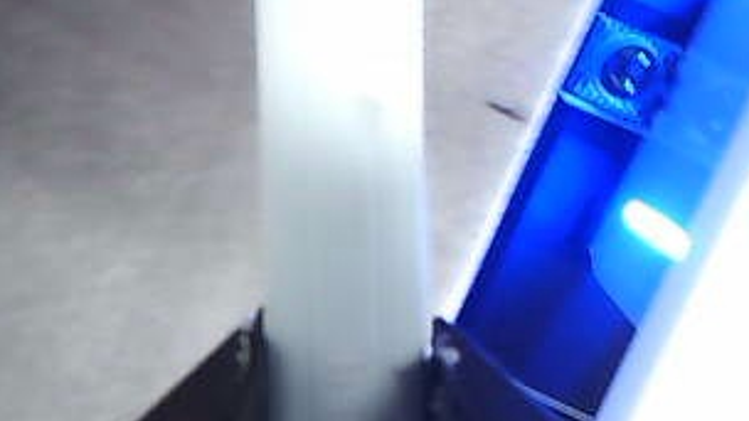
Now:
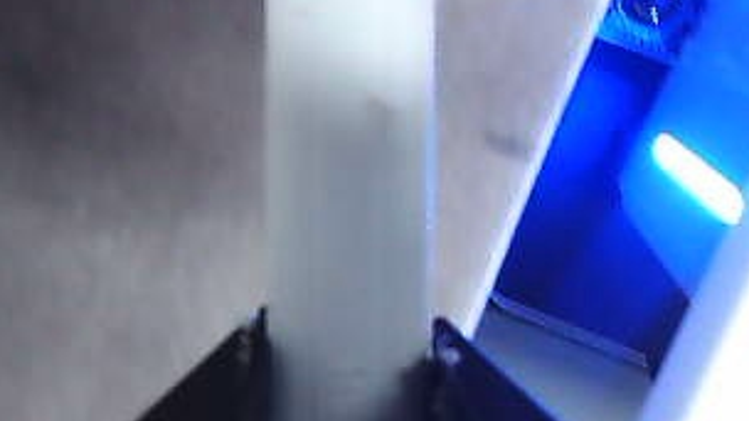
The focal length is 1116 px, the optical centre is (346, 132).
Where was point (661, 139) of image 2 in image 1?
[631, 204]
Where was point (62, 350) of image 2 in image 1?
[91, 278]
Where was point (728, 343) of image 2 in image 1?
[695, 297]
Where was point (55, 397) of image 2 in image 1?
[81, 321]
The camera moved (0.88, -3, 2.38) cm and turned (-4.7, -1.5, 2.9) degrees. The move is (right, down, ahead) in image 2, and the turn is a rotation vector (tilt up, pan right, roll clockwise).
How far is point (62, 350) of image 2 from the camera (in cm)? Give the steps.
Match in image 1: (91, 278)
Lens distortion: small
Without the rotation = (91, 278) rotated by (4.7, 1.5, -2.9) degrees = (129, 197)
Parallax in y = 197 - 350 = -153 px
Pixels from centre = 197 - 132 = 65 px
Depth = (focal length * move down - pixels from centre * move ahead) / parallax = (1116 * (-3) - 65 * 2.38) / (-153) = (-3348 - 154.7) / (-153) = -3502.7 / (-153) = 22.9 cm
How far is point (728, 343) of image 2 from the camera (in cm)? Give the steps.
Match in image 1: (695, 297)
Lens distortion: small
Without the rotation = (695, 297) rotated by (4.7, 1.5, -2.9) degrees = (730, 187)
Parallax in y = 187 - 343 = -156 px
Pixels from centre = 187 - 132 = 55 px
Depth = (focal length * move down - pixels from centre * move ahead) / parallax = (1116 * (-3) - 55 * 2.38) / (-156) = (-3348 - 130.9) / (-156) = -3478.9 / (-156) = 22.3 cm
